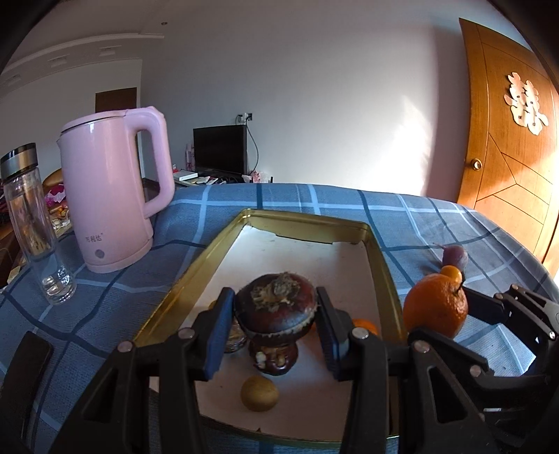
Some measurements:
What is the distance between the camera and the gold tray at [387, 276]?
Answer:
That's 19.9 cm.
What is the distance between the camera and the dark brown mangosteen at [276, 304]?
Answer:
That's 9.4 cm.
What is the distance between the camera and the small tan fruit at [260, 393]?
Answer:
That's 11.2 cm.
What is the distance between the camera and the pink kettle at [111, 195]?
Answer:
That's 22.4 cm.
